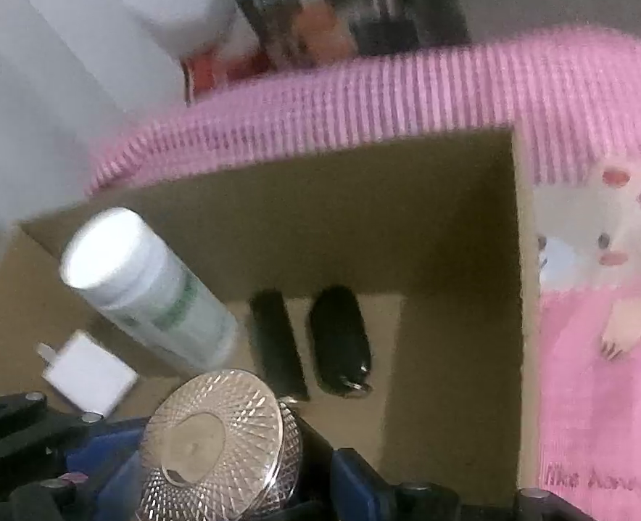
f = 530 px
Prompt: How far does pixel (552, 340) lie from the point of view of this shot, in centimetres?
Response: It's about 26.1 centimetres away.

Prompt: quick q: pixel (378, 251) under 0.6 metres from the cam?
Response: yes

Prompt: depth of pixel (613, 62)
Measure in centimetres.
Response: I'd estimate 35.6 centimetres.

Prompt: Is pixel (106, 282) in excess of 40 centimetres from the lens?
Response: no

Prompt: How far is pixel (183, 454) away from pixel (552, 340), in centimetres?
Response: About 20.3 centimetres apart.

